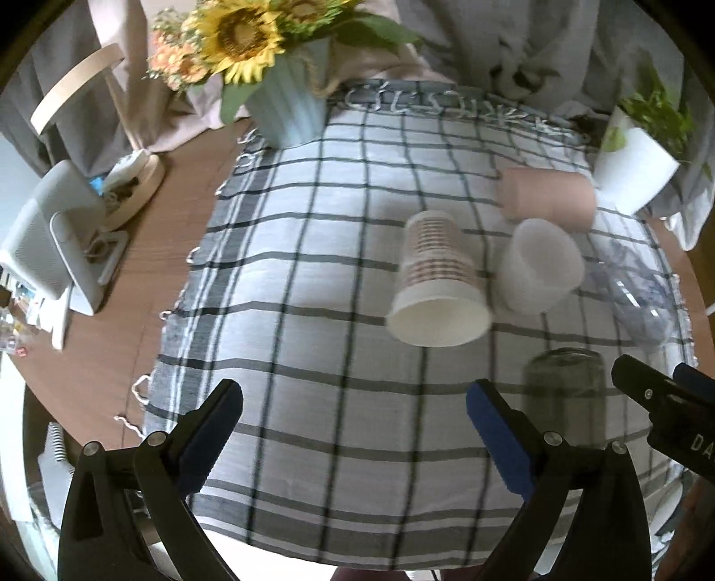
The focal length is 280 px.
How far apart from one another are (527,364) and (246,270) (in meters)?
0.27

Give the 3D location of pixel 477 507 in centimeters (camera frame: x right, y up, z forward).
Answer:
(9.4, -15.6, 15.1)

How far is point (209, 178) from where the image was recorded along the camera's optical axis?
34.4cm

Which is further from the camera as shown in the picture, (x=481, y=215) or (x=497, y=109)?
(x=497, y=109)

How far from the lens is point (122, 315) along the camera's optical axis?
0.828 ft

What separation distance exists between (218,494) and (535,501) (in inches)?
8.97

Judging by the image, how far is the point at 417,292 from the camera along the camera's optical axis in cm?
16.5

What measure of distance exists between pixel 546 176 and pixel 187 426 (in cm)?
33.8

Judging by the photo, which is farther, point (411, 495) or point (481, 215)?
point (481, 215)

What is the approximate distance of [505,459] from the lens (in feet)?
0.22

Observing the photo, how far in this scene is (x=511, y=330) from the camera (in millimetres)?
211

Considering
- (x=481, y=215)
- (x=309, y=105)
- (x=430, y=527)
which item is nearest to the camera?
(x=430, y=527)

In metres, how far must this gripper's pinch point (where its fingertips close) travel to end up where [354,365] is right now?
0.08

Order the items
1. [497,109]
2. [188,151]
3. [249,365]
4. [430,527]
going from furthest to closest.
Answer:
[188,151], [497,109], [249,365], [430,527]

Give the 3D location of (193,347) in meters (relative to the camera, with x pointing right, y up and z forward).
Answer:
(-0.150, -0.041, 0.223)

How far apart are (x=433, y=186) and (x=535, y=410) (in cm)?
25.6

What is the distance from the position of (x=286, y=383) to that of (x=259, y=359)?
31 mm

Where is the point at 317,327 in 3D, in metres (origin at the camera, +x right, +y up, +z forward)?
(-0.031, -0.020, 0.225)

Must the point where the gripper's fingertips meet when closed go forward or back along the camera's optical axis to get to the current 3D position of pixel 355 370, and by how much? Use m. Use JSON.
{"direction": "forward", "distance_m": 0.077}

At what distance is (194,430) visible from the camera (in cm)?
6.9

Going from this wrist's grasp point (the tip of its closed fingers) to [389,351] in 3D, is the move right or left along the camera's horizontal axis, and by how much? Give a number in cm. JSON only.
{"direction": "right", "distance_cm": 2.8}

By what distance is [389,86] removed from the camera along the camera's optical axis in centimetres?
35.1

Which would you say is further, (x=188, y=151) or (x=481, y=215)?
(x=188, y=151)

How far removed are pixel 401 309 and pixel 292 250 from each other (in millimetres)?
138

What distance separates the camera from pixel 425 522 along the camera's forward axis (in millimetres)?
151

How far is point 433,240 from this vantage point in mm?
188

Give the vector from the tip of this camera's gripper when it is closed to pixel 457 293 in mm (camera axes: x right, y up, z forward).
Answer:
(62, 40, 27)
